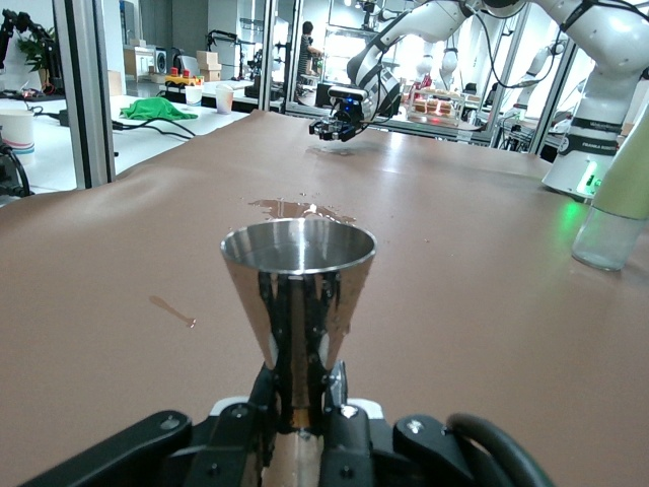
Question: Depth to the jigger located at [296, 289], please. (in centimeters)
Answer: about 10.4 centimeters

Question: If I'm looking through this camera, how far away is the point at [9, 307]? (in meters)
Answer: about 0.322 meters

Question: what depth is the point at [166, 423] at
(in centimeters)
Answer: about 10.9 centimeters

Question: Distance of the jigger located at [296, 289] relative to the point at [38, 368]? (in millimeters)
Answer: about 264 millimeters

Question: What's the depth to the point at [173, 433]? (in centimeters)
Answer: about 10.6 centimeters

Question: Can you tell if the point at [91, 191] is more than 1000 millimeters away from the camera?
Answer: no

